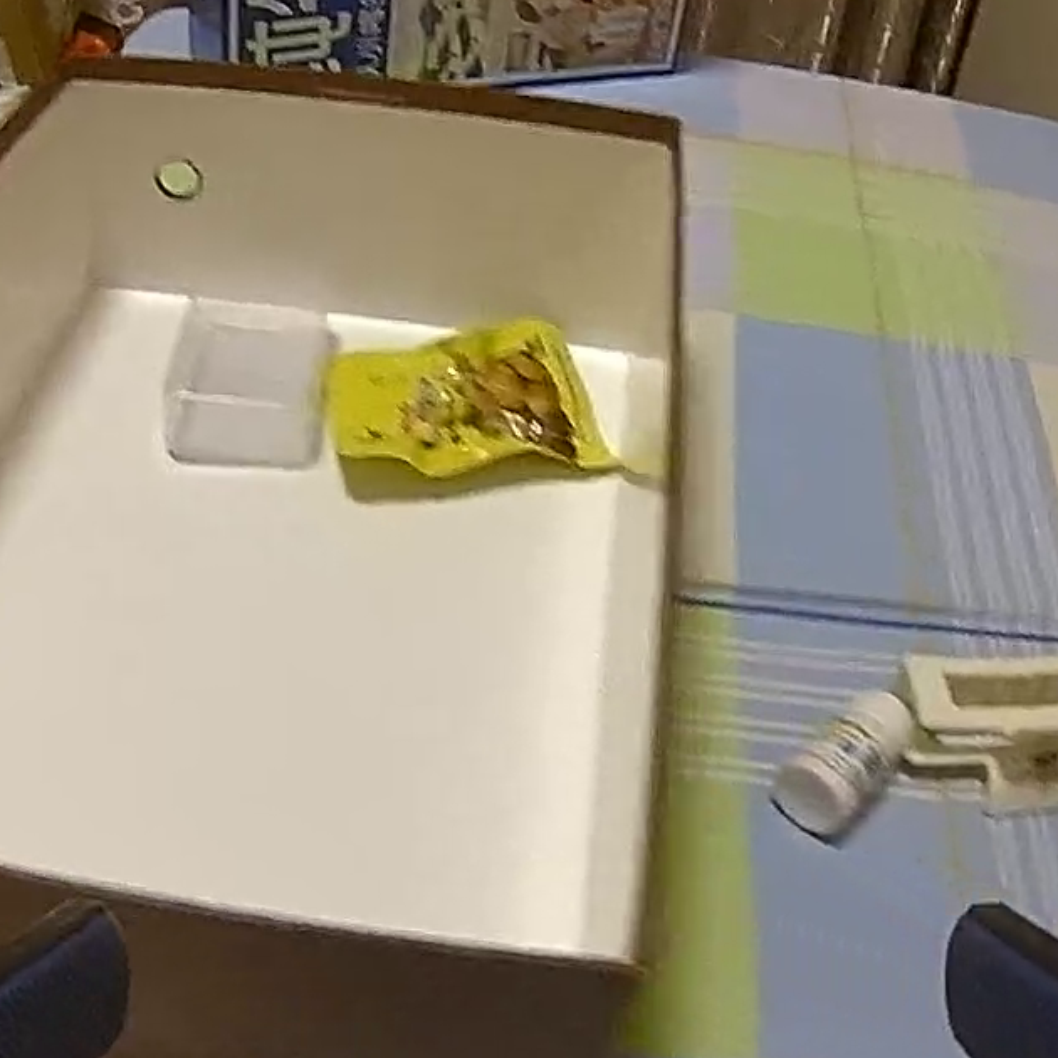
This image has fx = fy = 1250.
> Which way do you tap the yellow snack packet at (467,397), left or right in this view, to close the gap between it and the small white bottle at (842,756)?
Right.
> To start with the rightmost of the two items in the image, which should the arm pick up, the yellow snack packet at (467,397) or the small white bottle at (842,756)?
The small white bottle.
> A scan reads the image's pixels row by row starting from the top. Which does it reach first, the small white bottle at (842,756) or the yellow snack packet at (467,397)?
The yellow snack packet.
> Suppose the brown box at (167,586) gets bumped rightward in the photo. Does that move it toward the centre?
Yes.
